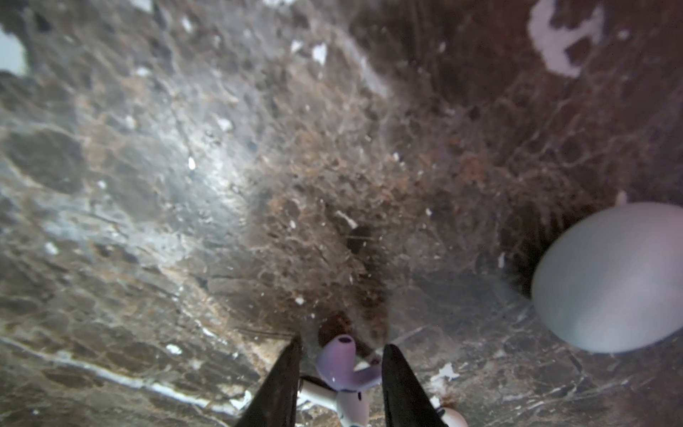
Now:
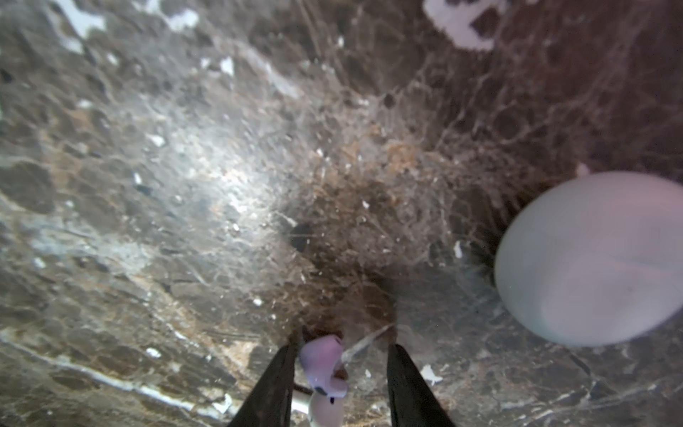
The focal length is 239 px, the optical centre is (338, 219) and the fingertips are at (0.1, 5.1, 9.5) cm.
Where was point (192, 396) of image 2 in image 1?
[209, 393]
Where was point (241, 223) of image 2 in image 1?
[299, 221]
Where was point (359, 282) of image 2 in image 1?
[405, 286]
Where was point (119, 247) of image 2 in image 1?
[154, 237]
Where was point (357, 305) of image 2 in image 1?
[398, 307]
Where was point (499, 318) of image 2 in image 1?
[521, 322]
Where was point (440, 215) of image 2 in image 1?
[494, 228]
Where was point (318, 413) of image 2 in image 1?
[348, 408]
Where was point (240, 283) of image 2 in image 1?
[285, 281]
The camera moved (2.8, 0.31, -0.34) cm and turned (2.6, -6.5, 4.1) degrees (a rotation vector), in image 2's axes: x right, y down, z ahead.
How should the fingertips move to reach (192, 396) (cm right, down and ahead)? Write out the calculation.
Match in image 1: (209, 393)
Lens distortion: small
With the camera's turn undone = (209, 393) rotated by (-2.6, 6.5, -4.1) degrees = (251, 409)
Shift in x = 251 − 192 = 59 px
Pixels from centre = 251 − 338 = -87 px
Depth = (focal length × move right − pixels from centre × move ahead) ÷ shift = (239 × 2.8 − (-87) × (-0.34)) ÷ 59 = (669.2 − 29.58) ÷ 59 = 639.62 ÷ 59 = 10.8 cm
Right of the camera ≈ -6.6 cm
Down from the camera ≈ 7.5 cm
Offset = (right, down, depth) − fingertips = (-6.6, 7.5, 10.8) − (0.1, 5.1, 9.5) = (-6.7, 2.4, 1.3) cm
Between the fingers? no
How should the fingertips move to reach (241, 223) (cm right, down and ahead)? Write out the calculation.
Match in image 1: (299, 221)
Lens distortion: small
With the camera's turn undone = (299, 221) rotated by (-2.6, 6.5, -4.1) degrees = (327, 234)
Shift in x = 327 − 241 = 86 px
Pixels from centre = 327 − 338 = -11 px
Depth = (focal length × move right − pixels from centre × move ahead) ÷ shift = (239 × 2.8 − (-11) × (-0.34)) ÷ 86 = (669.2 − 3.74) ÷ 86 = 665.46 ÷ 86 = 7.7 cm
Right of the camera = (x − centre x) × depth ÷ focal length = (241 − 338) × 7.7 ÷ 239 = -3.1 cm
Down from the camera = (y − centre y) × depth ÷ focal length = (223 − 219) × 7.7 ÷ 239 = 0.1 cm
Offset = (right, down, depth) − fingertips = (-3.1, 0.1, 7.7) − (0.1, 5.1, 9.5) = (-3.2, -5.0, -1.8) cm
Between the fingers? no
